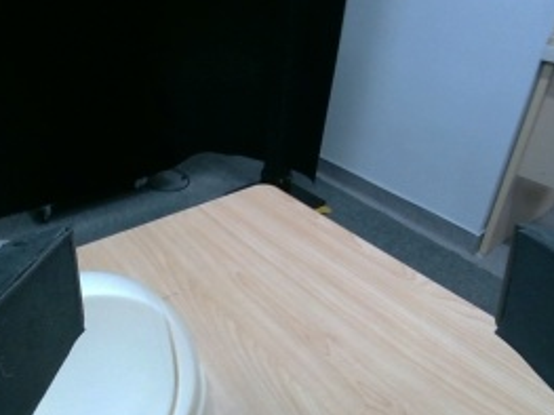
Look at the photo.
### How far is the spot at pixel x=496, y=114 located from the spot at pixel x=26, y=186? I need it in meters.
1.472 meters

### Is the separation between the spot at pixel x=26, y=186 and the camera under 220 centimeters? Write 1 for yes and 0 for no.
1

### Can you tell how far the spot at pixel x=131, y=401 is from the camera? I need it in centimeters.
22.3 centimeters

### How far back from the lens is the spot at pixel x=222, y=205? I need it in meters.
0.692 meters

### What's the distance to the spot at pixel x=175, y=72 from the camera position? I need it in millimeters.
1512 millimeters

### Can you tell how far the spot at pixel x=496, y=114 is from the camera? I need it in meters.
1.463 meters

